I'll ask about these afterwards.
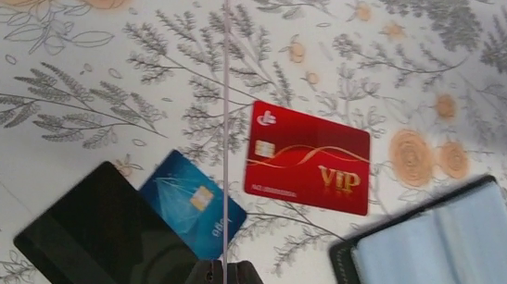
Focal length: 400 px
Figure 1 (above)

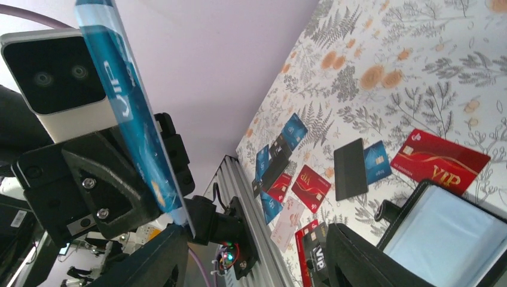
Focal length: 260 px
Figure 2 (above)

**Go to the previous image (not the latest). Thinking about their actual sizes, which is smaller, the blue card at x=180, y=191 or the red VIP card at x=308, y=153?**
The blue card

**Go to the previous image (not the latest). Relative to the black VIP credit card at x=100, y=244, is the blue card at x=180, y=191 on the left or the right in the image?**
Right

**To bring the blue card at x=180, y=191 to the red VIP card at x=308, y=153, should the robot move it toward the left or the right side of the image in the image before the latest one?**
Right

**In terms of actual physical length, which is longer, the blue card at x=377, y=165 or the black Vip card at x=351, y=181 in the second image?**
The black Vip card

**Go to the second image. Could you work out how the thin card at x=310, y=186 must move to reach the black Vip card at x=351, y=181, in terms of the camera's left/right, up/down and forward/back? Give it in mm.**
Right by 42 millimetres, up by 18 millimetres, back by 71 millimetres

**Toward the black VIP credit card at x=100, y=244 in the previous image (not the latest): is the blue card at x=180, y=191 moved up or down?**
Down

